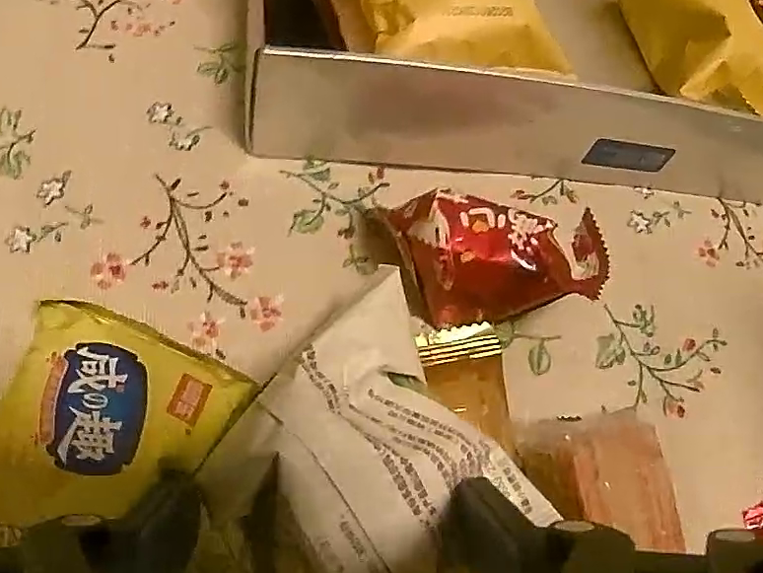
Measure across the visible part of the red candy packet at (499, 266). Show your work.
Physical span ≈ 3.4 cm
Edges: (483, 198), (512, 316)
Span in pixels = sqrt((512 - 483)^2 + (316 - 198)^2) = 122 px
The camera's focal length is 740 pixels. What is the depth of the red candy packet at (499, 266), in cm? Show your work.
Distance from the camera = focal length * physical span / span in pixels = 740 * 3.4 / 122 = 20.6 cm
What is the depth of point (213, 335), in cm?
19.7
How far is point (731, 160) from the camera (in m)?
0.230
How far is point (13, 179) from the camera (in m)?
0.207
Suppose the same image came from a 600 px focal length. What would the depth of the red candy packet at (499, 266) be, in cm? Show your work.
Distance from the camera = focal length * physical span / span in pixels = 600 * 3.4 / 122 = 16.7 cm
